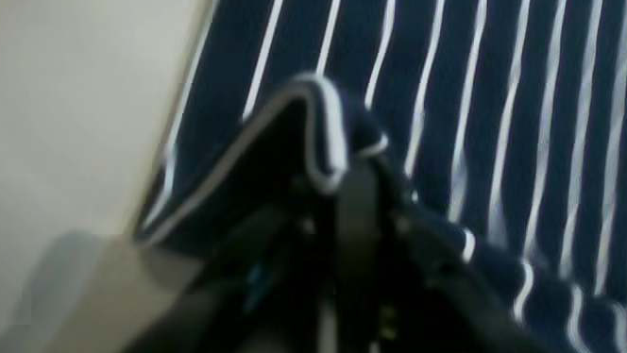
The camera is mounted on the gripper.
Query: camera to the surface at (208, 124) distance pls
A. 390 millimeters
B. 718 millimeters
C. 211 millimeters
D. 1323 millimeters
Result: C. 211 millimeters
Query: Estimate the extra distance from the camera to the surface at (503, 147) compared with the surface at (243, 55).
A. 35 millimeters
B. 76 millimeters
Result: A. 35 millimeters
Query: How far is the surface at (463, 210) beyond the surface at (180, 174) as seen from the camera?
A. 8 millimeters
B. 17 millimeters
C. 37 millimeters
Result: C. 37 millimeters
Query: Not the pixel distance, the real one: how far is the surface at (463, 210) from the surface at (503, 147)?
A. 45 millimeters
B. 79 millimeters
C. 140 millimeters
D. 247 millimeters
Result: A. 45 millimeters
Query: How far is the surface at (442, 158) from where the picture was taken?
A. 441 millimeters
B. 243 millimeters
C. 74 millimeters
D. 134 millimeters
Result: B. 243 millimeters
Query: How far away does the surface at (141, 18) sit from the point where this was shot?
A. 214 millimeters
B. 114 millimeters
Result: A. 214 millimeters
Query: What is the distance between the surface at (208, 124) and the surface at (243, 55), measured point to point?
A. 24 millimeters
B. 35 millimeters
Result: B. 35 millimeters
